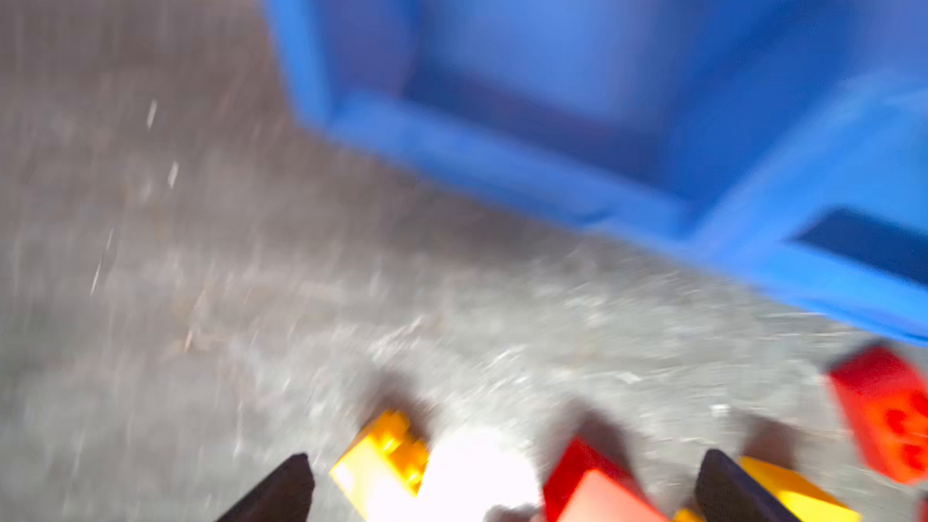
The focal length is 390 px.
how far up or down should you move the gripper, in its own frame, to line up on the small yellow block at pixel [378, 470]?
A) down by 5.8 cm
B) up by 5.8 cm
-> A
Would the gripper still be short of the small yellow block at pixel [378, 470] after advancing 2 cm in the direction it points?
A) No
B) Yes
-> B
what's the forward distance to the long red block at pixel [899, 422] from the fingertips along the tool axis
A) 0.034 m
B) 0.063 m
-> B
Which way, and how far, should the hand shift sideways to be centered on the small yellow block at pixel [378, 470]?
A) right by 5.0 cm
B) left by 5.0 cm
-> B
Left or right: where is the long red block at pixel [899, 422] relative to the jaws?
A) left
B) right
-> B
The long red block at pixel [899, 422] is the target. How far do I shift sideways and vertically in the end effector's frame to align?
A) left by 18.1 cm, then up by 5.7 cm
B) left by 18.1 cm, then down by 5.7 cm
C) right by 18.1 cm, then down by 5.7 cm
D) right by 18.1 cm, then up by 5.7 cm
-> C
